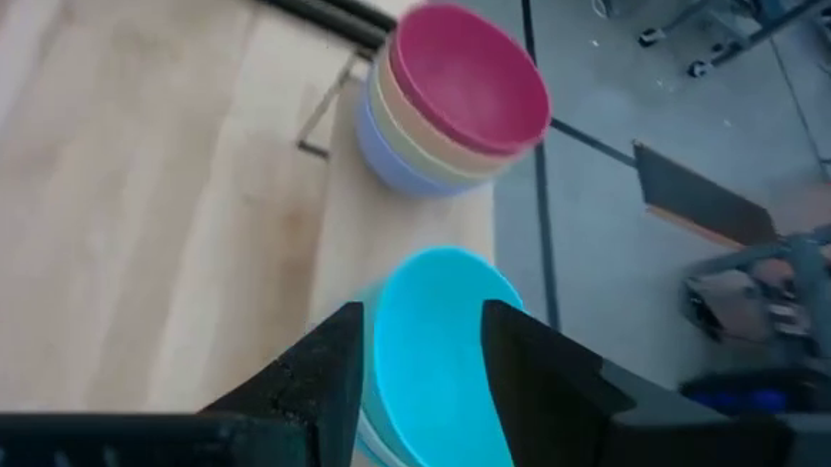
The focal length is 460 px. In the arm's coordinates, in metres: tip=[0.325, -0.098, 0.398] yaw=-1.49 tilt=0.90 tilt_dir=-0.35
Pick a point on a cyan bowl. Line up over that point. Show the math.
Cyan bowl: pixel (439, 364)
Going straight down, the gripper lands at: (190, 419)
Error right in the image ≈ 0.166 m
Error up in the image ≈ 0.038 m
Image right, in the arm's axes = (cos(yaw), sin(yaw)) = (cos(-1.49), sin(-1.49)) = (0.081, -0.997)
Image up, in the arm's axes = (-sin(yaw), cos(yaw)) = (0.997, 0.081)
Move = error right × image right + error up × image up = 0.166 × (0.081, -0.997) + 0.038 × (0.997, 0.081) = (0.051, -0.162) m
New position = tip + move = (0.325, -0.098) + (0.051, -0.162) = (0.376, -0.260) m
Distance to move = √(0.051² + (-0.162)²) = 0.170 m
Lined up before moving (within 0.02 m)? 0.170 ≥ 0.02, so no
